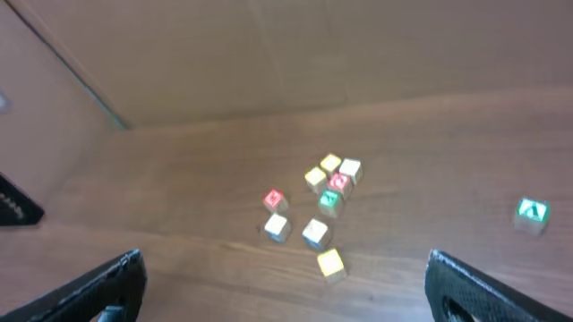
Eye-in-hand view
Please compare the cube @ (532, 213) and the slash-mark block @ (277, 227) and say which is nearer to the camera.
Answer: The cube.
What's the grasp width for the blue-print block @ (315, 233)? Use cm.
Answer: About 4 cm.
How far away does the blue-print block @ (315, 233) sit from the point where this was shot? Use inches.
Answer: About 18 in.
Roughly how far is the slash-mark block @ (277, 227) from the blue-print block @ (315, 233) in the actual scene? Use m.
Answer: About 0.07 m.
